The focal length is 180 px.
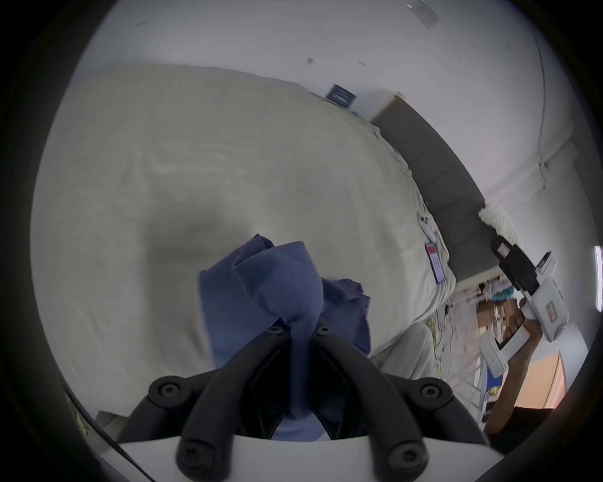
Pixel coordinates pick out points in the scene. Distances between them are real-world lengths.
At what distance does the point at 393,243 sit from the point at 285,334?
484mm

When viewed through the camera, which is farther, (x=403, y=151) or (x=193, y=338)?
(x=403, y=151)

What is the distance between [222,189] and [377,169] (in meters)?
0.587

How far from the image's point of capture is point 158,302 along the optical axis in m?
0.174

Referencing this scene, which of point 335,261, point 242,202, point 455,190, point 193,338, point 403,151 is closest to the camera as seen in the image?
point 193,338

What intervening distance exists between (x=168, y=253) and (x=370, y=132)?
104.9cm

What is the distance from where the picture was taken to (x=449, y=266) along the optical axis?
1.998ft

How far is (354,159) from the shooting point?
0.565 meters

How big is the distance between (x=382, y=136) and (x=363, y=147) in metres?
0.433

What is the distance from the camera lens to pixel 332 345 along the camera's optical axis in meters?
0.075

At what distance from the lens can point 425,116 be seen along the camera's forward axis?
3.378 ft

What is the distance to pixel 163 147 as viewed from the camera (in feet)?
0.810

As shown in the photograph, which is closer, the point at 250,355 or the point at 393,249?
the point at 250,355

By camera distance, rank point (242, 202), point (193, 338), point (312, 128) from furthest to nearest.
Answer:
point (312, 128)
point (242, 202)
point (193, 338)

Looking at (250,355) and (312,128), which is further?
(312,128)

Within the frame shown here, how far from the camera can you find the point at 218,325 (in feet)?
0.474

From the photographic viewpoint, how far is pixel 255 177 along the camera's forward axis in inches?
13.00

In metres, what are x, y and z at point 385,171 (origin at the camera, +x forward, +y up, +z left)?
(0.659, 0.296, -0.352)

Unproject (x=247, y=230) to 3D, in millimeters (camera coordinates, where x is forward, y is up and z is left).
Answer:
(282, 19, 88)

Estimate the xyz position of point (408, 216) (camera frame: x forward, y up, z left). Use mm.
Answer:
(600, 97, -407)

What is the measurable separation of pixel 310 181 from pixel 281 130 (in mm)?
195

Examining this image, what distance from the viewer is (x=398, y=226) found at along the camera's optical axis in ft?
1.750

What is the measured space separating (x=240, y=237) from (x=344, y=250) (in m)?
0.216
